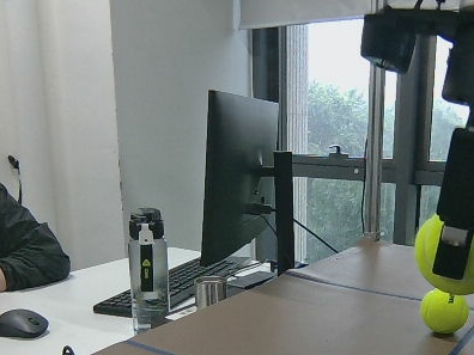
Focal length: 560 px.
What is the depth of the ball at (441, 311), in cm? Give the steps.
Actual size ≈ 6.6 cm
Opposite edges: (420, 311), (468, 311)
Size in the image = 468 - 420 = 48 px
Depth = focal length · actual size / size in the image = 560 · 6.6 / 48 = 77.0 cm
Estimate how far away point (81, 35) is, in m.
2.224
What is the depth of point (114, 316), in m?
1.158
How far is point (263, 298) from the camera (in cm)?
95.8
